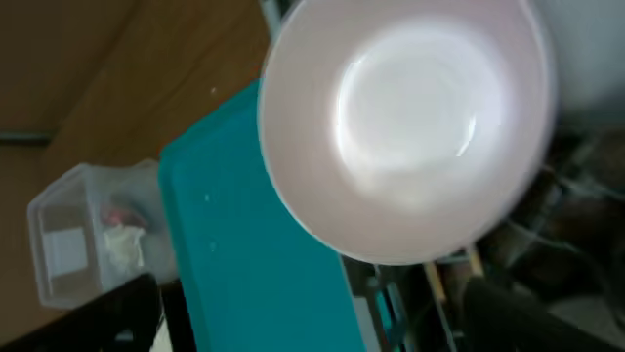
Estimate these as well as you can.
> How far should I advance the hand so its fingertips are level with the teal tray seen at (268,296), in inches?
About 7.7 inches, forward only.
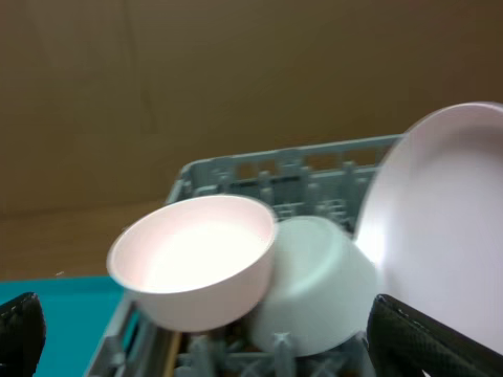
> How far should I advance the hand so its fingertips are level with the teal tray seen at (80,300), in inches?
About 9.6 inches, forward only.
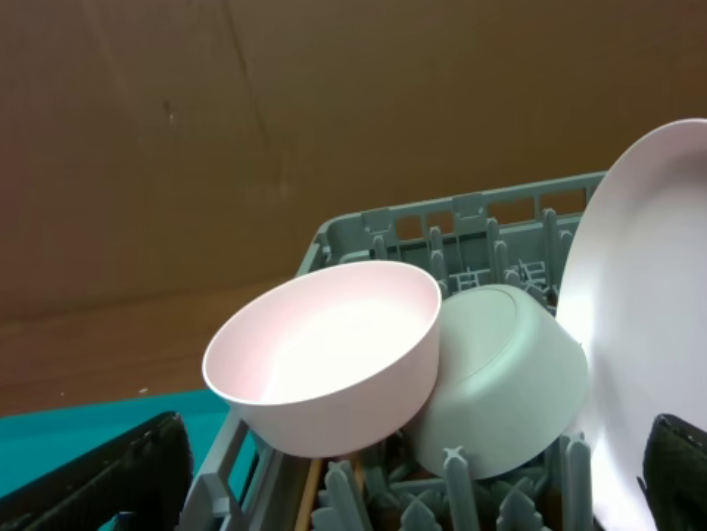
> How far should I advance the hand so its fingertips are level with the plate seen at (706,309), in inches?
About 4.4 inches, forward only.
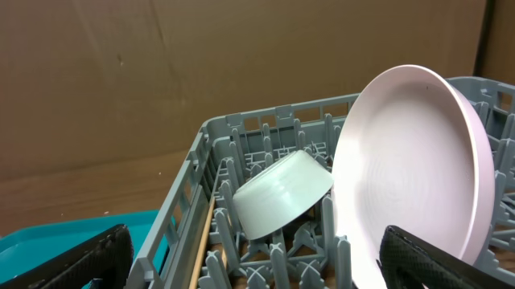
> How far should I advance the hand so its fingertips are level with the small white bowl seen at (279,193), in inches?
About 5.0 inches, forward only.
